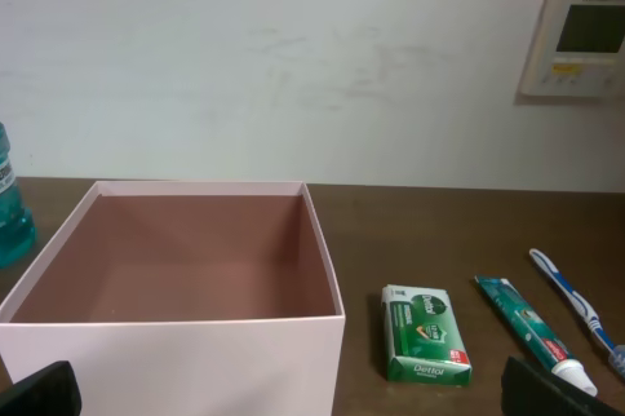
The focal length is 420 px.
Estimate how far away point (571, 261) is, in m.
0.462
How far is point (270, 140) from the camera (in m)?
0.598
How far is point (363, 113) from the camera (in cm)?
57.7
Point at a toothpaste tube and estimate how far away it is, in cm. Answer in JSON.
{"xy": [531, 328], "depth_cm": 33.8}
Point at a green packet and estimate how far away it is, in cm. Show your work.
Location: (425, 344)
Edge pixels: (386, 335), (459, 335)
Apparent size = 459 - 386 = 73 px
Actual size ≈ 5.4 cm
Depth = focal length × actual size / apparent size = 420 × 5.4 / 73 = 31.1 cm
